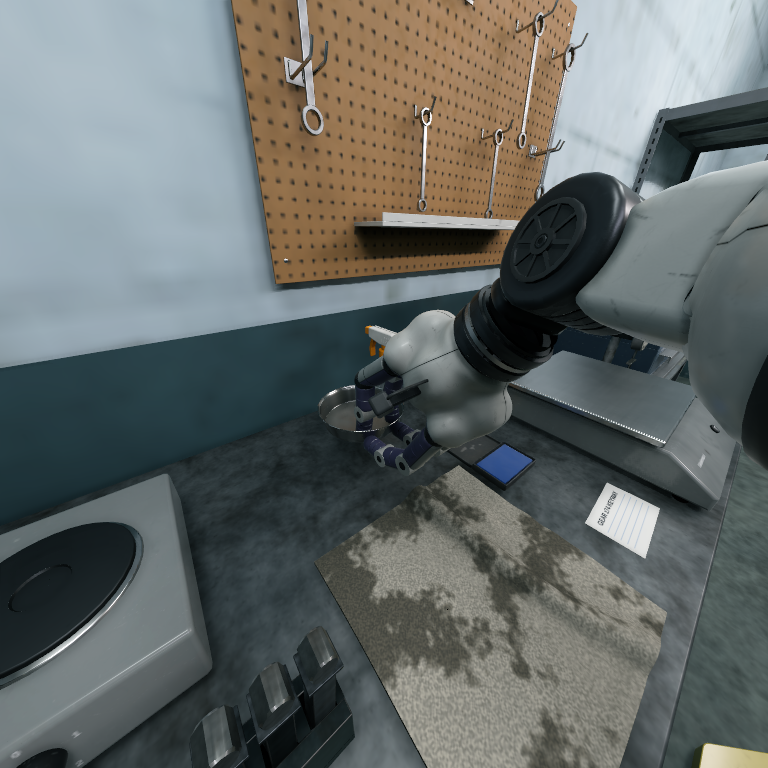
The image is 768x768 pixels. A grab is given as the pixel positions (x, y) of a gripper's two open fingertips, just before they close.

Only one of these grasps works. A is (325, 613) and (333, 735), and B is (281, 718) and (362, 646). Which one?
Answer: A

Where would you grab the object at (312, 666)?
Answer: [[293, 635], [347, 706]]

